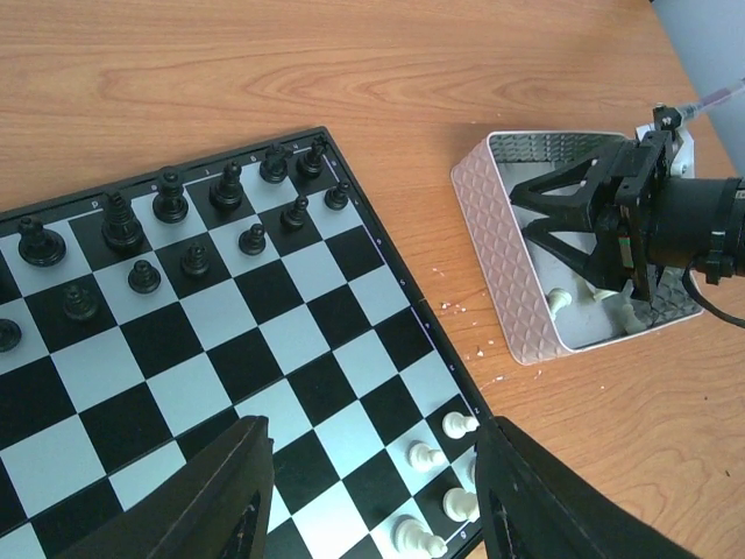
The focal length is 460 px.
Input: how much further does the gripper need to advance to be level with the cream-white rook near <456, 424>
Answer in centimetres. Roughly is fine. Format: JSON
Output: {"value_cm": 14}
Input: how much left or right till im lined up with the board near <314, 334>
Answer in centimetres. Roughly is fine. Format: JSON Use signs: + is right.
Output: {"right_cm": -4}
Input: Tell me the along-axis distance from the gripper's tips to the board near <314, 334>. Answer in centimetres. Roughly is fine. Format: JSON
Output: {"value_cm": 16}
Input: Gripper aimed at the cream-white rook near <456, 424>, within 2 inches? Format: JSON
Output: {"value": false}
